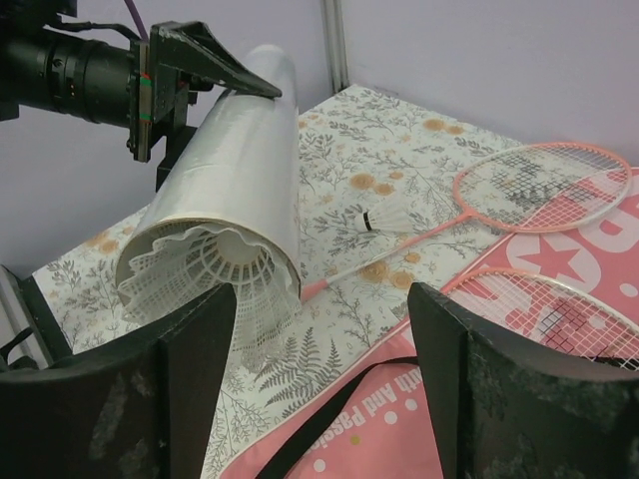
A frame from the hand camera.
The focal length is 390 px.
- foreground pick, pixel (130, 78) vs pixel (507, 294): pixel (130, 78)
- foreground pick, pixel (488, 373) vs pixel (472, 144): pixel (488, 373)
- foreground pick, pixel (416, 327) vs pixel (115, 76): pixel (416, 327)
- pixel (119, 38) depth estimate: 55.7 cm
